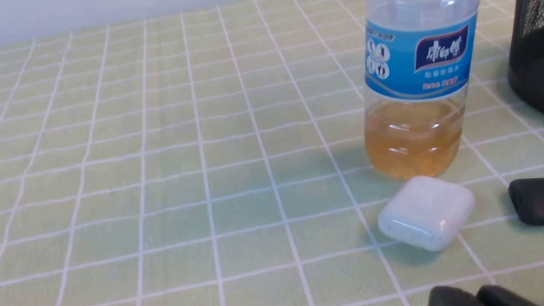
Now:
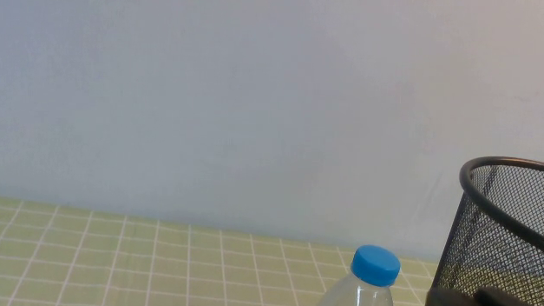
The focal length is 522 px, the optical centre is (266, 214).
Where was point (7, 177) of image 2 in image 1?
[8, 17]
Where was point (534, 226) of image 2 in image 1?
out of view
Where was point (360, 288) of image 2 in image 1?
out of view
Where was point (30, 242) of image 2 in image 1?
[53, 65]
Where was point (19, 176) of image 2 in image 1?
[19, 10]
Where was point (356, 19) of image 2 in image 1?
out of view
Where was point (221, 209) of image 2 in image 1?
out of view
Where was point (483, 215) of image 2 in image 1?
out of view
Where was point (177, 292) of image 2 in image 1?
[221, 58]
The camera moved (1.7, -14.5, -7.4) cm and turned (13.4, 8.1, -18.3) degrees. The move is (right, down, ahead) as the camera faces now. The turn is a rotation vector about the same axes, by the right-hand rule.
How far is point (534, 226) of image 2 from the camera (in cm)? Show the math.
Same point in image 1: out of view, so can't triangulate
Depth by eye ≈ 53.4 cm
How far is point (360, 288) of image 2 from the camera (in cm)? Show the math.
Same point in image 1: out of view, so can't triangulate
Depth by eye ≈ 35.8 cm
